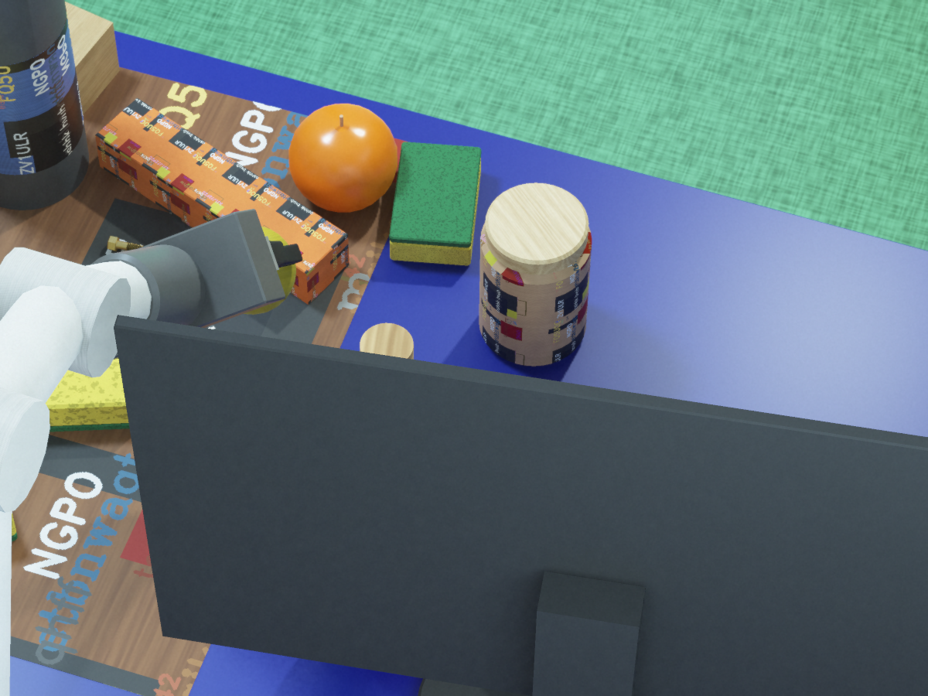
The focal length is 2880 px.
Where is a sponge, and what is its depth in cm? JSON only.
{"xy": [435, 203], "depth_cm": 201.4}
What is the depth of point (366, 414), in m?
1.458
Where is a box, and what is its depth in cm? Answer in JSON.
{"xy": [216, 189], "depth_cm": 200.8}
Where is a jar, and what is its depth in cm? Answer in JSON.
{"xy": [534, 274], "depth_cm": 188.4}
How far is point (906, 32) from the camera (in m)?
3.302
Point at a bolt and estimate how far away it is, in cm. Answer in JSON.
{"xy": [120, 244], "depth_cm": 201.7}
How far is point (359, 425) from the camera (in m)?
1.467
